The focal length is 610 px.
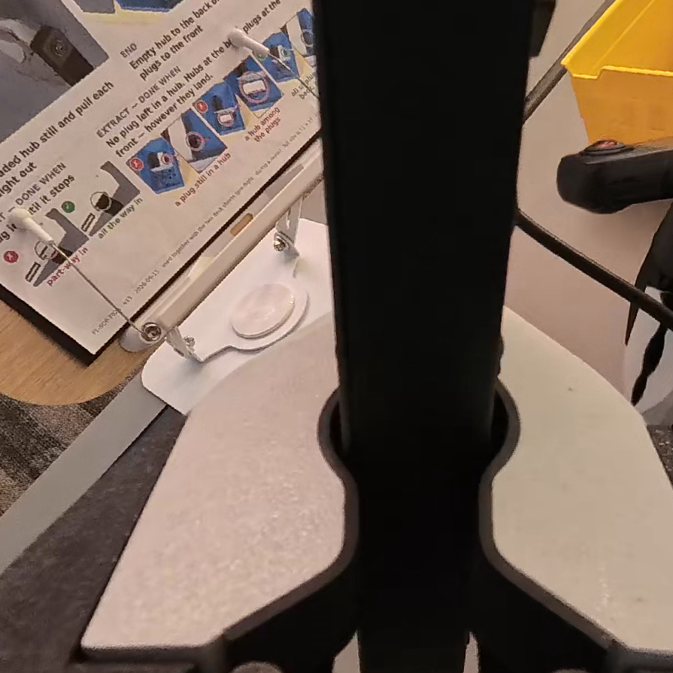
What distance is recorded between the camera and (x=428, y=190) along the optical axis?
6.4cm

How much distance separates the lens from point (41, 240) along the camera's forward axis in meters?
0.36

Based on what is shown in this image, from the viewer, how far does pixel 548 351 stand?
10.7cm

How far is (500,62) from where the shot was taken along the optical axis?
5.7 centimetres

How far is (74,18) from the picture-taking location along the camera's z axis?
0.37 metres

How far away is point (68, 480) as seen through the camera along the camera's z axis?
54.6 cm

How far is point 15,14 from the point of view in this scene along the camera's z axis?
358mm

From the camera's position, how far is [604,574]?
0.07 metres
